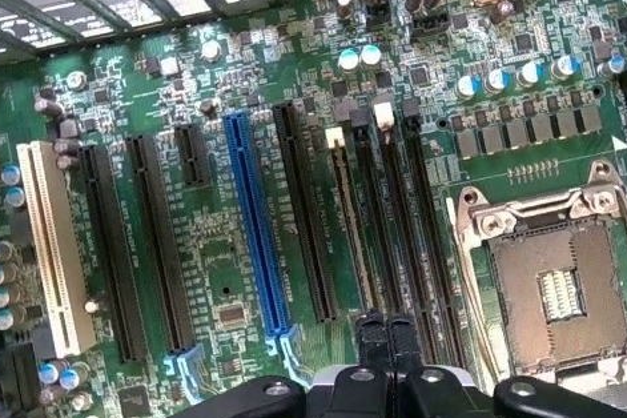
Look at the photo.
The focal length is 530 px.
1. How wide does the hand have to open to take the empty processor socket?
4.7 cm
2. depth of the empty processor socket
21.4 cm
